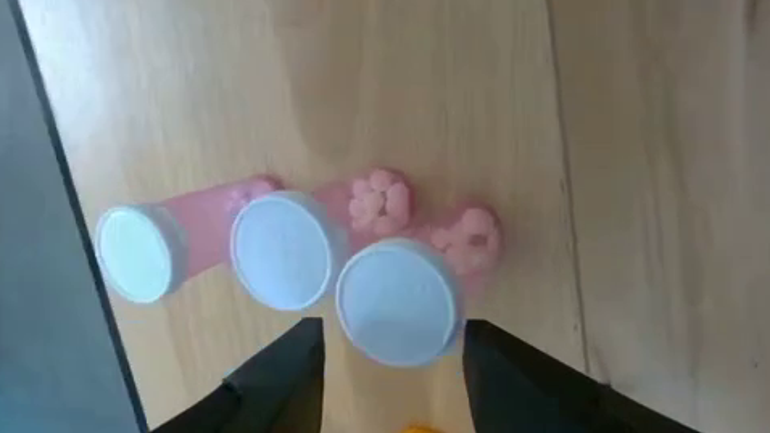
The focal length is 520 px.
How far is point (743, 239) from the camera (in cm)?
25.3
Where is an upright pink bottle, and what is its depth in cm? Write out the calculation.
Location: (398, 296)
Edges: (403, 236), (450, 346)
Apparent span = √((450 - 403)² + (346 - 236)²) = 120 px
Physical span ≈ 2.3 cm
Depth = focal length · physical span / apparent span = 520 · 2.3 / 120 = 10.0 cm
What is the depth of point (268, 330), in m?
0.203
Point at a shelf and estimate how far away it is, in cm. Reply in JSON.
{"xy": [643, 152], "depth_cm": 26.0}
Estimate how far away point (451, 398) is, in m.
0.176
